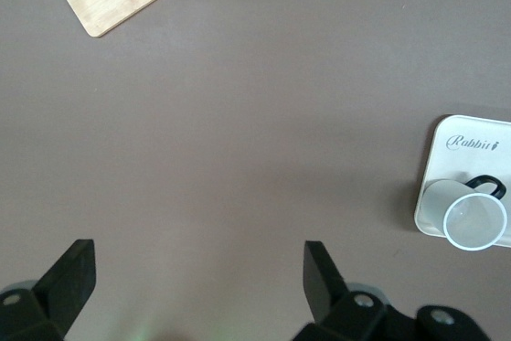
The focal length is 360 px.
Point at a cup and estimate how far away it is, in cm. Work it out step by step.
Position in the image: (471, 218)
Edges: (462, 184), (465, 248)
Size in pixels = sqrt((465 - 462)^2 + (248 - 184)^2) = 64 px
Real size: about 10.2 cm
Depth = focal length * real size / size in pixels = 360 * 10.2 / 64 = 57.4 cm
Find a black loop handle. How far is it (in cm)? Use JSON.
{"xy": [481, 179], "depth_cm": 59.6}
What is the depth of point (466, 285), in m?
0.659
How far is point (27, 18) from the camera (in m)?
0.616
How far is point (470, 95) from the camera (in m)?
0.605
